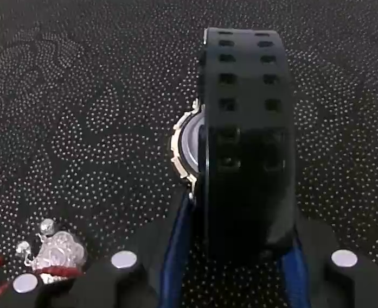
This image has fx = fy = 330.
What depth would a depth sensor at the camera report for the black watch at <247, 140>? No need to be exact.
About 9 centimetres from the camera.
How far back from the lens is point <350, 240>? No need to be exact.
Around 12 centimetres.
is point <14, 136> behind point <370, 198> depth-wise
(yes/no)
yes
